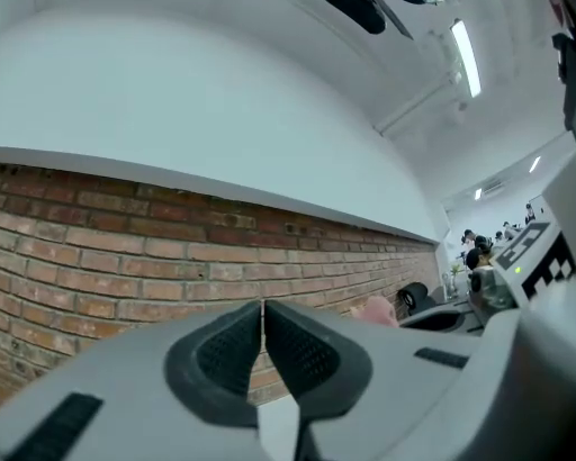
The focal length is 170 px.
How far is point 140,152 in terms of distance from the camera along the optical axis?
0.933ft

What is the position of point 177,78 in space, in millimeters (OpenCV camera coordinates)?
(-387, -565, 397)

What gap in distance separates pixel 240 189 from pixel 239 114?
0.321 meters

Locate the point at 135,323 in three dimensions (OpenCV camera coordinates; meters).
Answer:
(-0.365, 0.243, 0.291)

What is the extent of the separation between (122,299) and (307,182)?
68.7cm

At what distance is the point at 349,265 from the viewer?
33.50 inches

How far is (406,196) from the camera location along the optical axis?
1.599 metres

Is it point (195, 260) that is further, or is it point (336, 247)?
point (336, 247)

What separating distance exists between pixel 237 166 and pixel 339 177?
52.5 centimetres

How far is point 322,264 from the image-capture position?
73.5cm

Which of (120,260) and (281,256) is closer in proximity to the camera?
(120,260)

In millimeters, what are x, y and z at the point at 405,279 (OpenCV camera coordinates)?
(983, 411, 1291)

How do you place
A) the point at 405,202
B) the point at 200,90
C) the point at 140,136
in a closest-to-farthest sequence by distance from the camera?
1. the point at 140,136
2. the point at 200,90
3. the point at 405,202

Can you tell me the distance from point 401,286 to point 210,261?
4.495 ft

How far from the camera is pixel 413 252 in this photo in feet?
5.286

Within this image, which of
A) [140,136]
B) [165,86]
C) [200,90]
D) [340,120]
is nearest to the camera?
[140,136]

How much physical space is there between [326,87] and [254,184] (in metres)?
1.646

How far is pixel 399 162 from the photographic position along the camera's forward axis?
80.44 inches

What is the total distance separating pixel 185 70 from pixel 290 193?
0.672 m

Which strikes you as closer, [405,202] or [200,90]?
[200,90]

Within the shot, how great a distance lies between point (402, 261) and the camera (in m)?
1.331

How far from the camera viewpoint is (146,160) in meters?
0.293

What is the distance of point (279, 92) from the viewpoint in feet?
2.505
